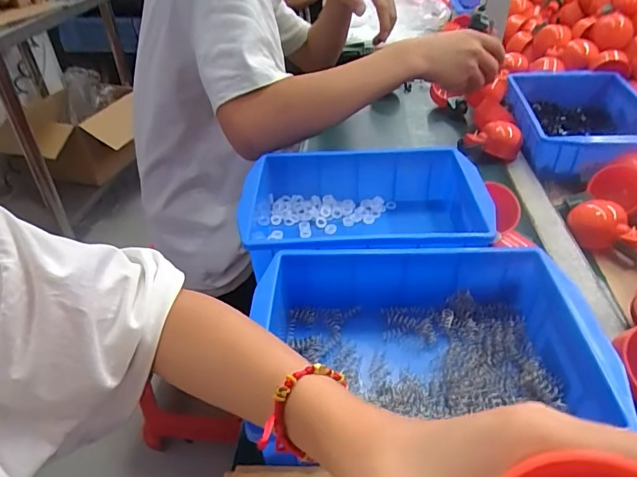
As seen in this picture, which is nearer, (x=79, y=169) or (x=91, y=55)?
(x=79, y=169)

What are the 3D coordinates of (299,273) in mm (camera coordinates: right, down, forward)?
(-17, 33, 424)

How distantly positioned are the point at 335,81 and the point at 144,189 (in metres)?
0.365

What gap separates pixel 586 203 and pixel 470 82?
23.5 cm

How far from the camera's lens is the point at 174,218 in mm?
742

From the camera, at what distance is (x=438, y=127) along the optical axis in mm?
780

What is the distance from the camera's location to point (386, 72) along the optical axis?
1.999 ft

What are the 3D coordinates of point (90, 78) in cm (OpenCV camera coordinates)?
(-81.9, -57.7, 163.5)

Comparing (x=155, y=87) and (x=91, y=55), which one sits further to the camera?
(x=91, y=55)

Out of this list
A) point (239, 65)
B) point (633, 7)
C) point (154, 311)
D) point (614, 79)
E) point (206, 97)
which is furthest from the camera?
point (633, 7)

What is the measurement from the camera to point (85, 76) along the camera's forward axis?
5.364 feet

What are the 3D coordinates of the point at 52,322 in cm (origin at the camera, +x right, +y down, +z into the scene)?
(-14.5, 4.6, 24.8)

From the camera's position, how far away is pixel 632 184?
0.552 meters

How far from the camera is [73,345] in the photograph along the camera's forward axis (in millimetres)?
259

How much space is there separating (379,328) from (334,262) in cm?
7.8

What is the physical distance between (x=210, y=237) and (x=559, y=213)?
0.513 m

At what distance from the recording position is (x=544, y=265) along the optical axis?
0.396 meters

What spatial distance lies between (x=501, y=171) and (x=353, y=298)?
1.155 ft

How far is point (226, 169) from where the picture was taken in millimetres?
711

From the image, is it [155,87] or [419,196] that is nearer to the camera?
[419,196]

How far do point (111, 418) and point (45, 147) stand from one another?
5.242 ft

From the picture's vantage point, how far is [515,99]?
30.50 inches

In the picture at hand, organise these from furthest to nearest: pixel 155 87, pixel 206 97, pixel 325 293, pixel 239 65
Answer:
pixel 155 87 > pixel 206 97 > pixel 239 65 > pixel 325 293
